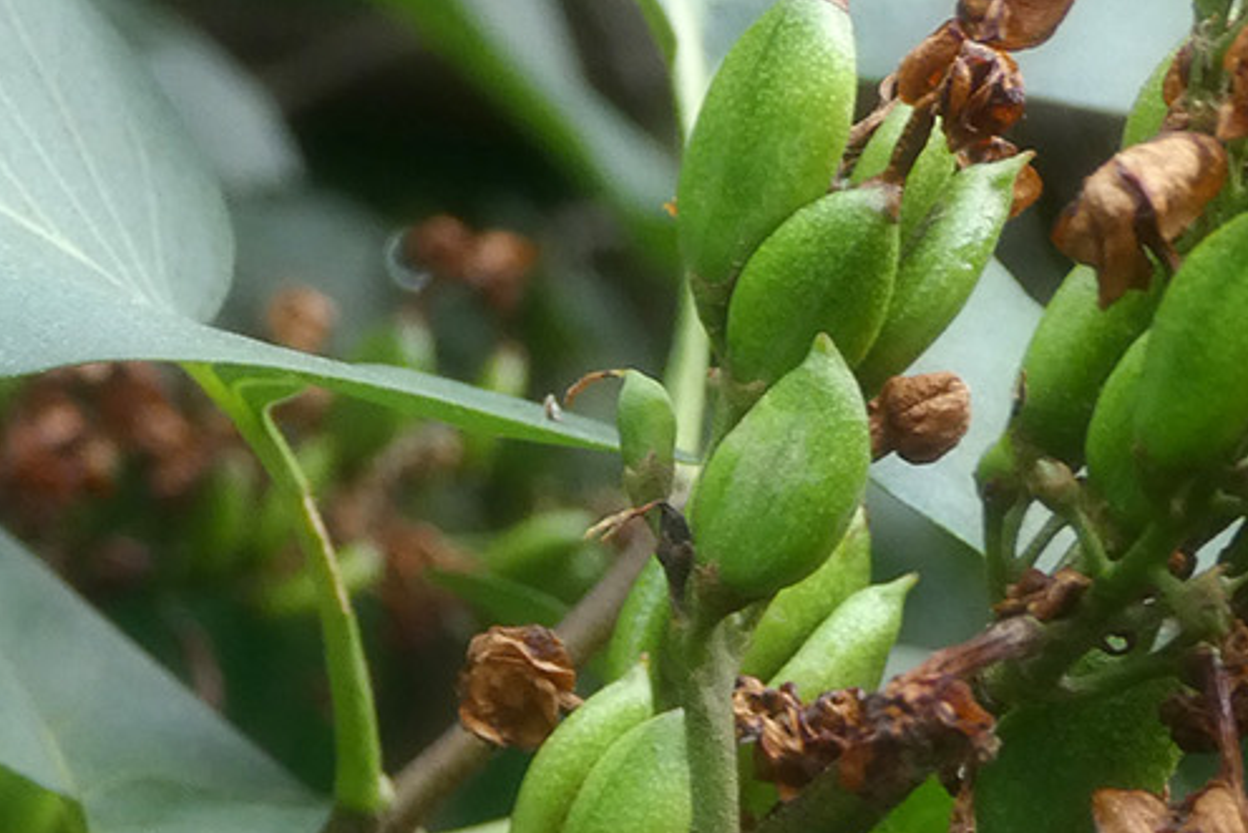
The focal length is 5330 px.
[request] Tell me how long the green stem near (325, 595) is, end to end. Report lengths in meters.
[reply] 0.019 m
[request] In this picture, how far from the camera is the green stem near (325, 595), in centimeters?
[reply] 22.0 cm
